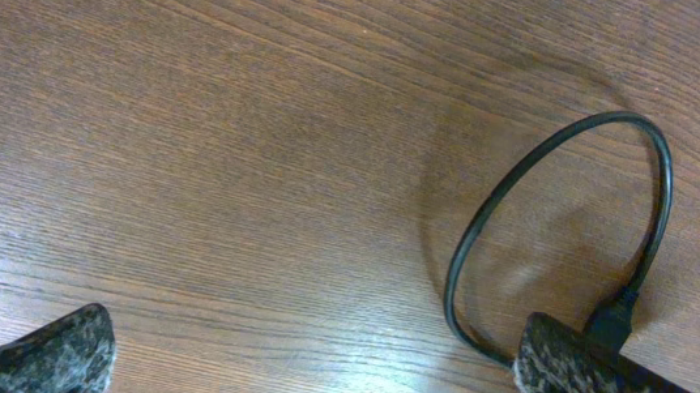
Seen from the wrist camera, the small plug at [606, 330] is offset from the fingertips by eighteen centimetres to the right.
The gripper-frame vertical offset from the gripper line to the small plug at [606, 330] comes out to thirteen centimetres down.
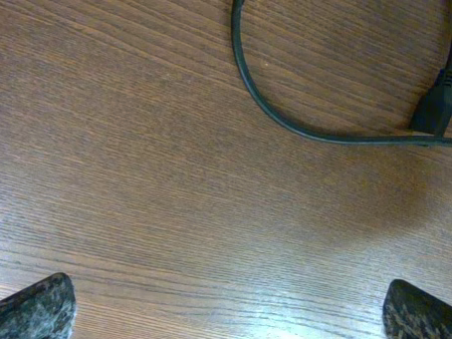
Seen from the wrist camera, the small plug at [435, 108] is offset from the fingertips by fourteen centimetres to the right.
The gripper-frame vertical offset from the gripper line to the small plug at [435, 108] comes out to two centimetres up.
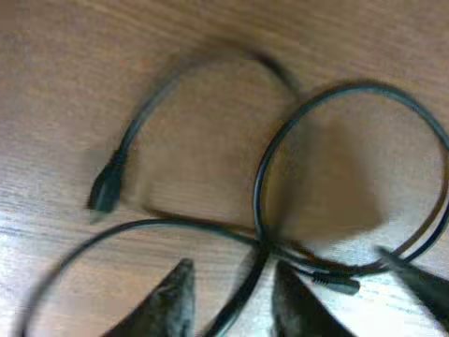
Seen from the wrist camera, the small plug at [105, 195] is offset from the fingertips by ten centimetres to the left.
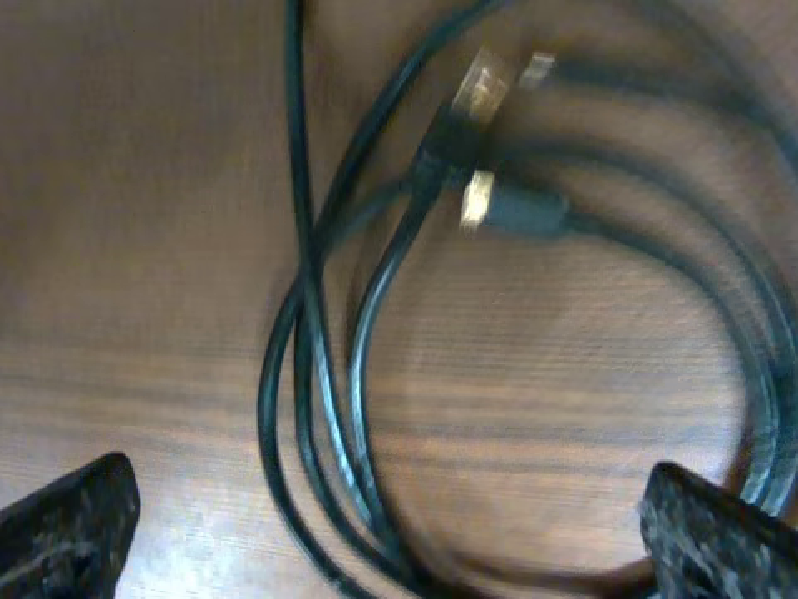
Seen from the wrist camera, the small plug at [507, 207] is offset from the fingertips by three centimetres to the right.
